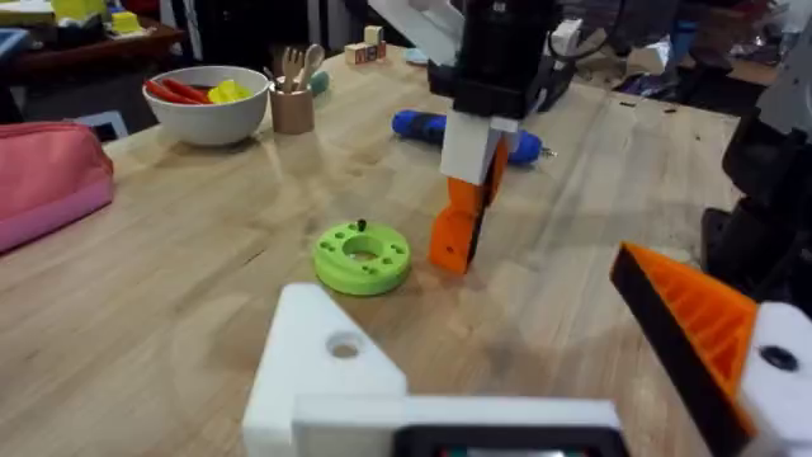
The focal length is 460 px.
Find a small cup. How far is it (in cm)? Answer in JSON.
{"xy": [292, 105], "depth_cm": 63.1}
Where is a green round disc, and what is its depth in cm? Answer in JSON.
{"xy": [362, 259], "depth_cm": 43.7}
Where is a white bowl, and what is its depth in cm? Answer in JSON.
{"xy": [207, 125], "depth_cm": 55.9}
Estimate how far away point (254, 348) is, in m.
0.35
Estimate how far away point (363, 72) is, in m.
0.90
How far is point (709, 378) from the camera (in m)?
0.17
